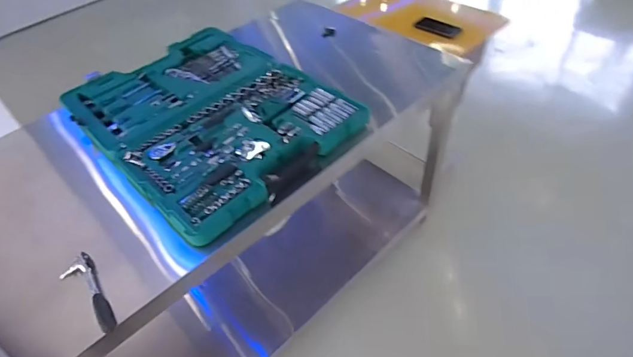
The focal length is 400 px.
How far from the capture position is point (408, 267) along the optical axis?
5.241ft

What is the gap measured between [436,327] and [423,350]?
10.1 centimetres

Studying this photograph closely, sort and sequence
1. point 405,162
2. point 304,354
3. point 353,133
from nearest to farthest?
point 353,133, point 304,354, point 405,162

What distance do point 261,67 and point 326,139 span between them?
0.365 metres

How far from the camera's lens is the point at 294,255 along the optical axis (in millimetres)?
2193

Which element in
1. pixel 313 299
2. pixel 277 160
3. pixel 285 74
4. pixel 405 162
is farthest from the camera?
pixel 313 299

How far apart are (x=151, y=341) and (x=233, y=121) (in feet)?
2.634

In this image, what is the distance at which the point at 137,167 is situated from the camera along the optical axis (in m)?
0.906

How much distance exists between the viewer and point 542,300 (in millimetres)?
1495

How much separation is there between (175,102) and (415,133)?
110.9 centimetres

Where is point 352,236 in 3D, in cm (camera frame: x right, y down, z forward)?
(17.9, 29.3, 199.2)

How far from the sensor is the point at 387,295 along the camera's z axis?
1.577 meters

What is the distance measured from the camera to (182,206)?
817 millimetres

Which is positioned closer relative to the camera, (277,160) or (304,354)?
(277,160)

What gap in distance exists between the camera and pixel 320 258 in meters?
2.127

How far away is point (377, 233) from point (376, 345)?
55.4 centimetres

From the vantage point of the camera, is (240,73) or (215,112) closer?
(215,112)

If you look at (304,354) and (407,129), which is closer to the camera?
(304,354)

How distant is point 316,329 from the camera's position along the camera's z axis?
154.5 centimetres

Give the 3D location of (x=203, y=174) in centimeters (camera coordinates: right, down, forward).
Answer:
(-25.0, -1.0, 87.7)

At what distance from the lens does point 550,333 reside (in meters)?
1.410

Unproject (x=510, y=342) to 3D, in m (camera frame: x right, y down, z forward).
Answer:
(0.696, 0.589, 1.425)

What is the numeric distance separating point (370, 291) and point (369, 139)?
0.695 m
